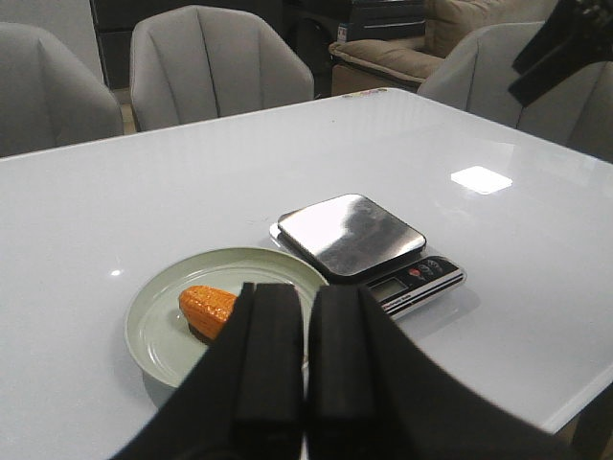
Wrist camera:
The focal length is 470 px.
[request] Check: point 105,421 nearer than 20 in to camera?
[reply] Yes.
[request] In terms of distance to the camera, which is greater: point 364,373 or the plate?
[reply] plate
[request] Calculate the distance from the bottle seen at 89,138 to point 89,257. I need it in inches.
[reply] Not in view.
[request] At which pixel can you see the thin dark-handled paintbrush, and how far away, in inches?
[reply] Not found.
